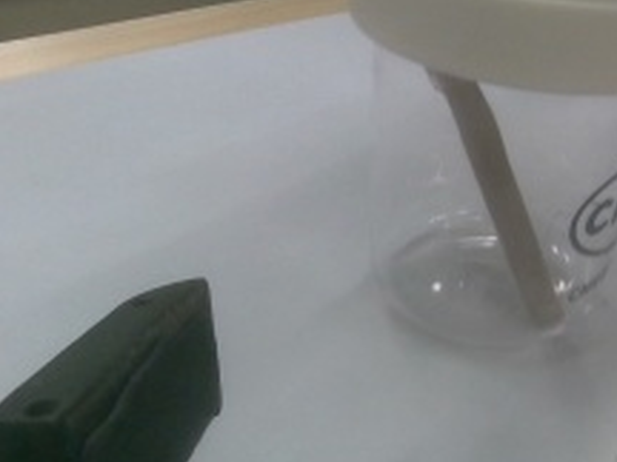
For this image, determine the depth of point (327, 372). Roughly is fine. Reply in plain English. Roughly 17 centimeters from the viewpoint.
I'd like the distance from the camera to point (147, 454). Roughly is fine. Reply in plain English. About 8 centimeters from the camera.
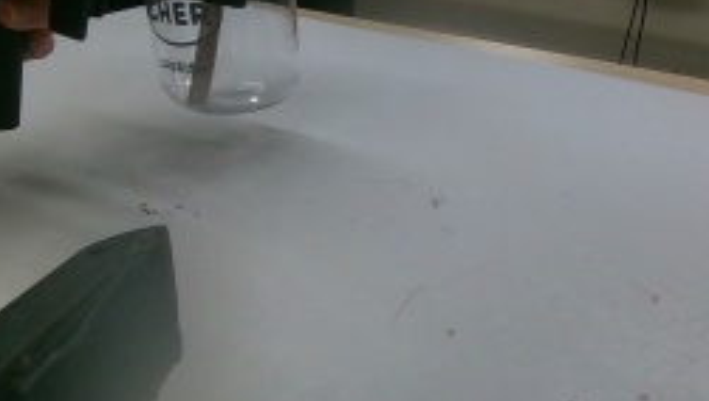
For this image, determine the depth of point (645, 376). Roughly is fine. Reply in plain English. Roughly 18 centimeters from the viewpoint.
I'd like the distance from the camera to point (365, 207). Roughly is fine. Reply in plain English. About 28 centimeters from the camera.
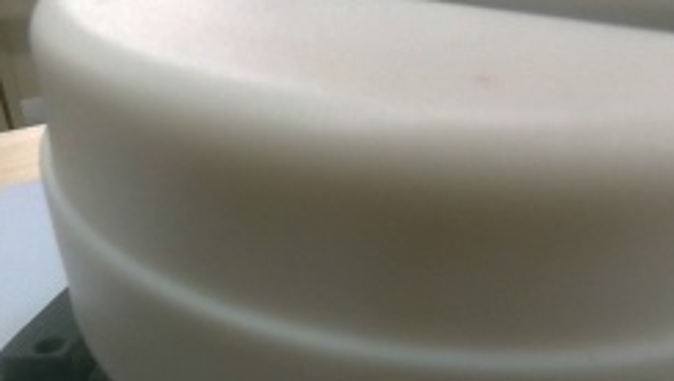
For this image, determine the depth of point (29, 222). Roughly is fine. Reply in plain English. Roughly 25 centimeters from the viewpoint.
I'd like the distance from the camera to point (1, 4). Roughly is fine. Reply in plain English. About 122 centimeters from the camera.
